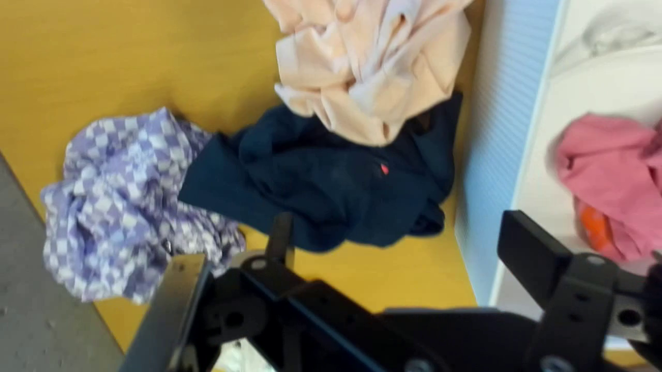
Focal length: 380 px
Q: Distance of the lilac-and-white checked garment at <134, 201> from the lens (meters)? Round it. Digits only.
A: 0.38
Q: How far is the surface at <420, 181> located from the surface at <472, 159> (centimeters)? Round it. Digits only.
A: 6
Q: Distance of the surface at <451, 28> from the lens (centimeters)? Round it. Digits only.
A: 34
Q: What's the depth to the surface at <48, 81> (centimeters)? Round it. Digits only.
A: 43
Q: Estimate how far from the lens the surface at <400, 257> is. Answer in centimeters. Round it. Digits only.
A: 52
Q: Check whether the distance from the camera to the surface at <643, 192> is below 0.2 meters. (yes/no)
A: No
